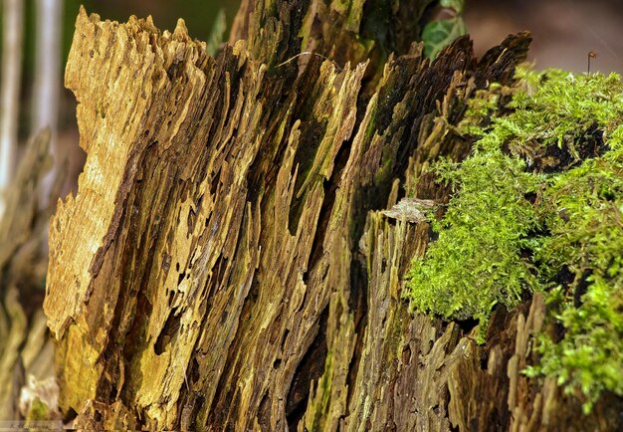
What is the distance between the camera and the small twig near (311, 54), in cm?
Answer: 42.0 cm.
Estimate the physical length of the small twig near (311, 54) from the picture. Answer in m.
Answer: 0.030 m.
